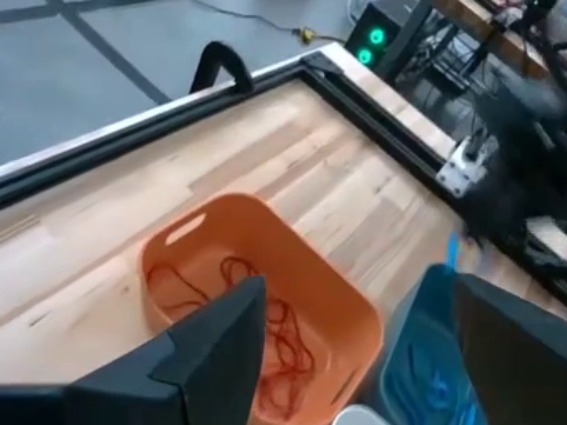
Measured in 3D, the distance from the spot at pixel (66, 90) to the spot at pixel (366, 10) is 1.43 m.
The distance of the spot at pixel (113, 60) from the spot at pixel (341, 33) is about 1.66 m.
The spot at pixel (458, 84) lies at roughly 2.61 m from the camera.
Of the spot at pixel (366, 10) and the spot at pixel (341, 33), the camera is farther from the spot at pixel (341, 33).
In this image, the depth of the spot at pixel (66, 90) is roughly 1.80 m.
From where the picture was taken, the spot at pixel (113, 60) is about 2.02 m away.
The spot at pixel (556, 382) has a depth from the camera of 0.06 m.
From the viewpoint of this photo, the spot at pixel (454, 18) is 1.61 m away.
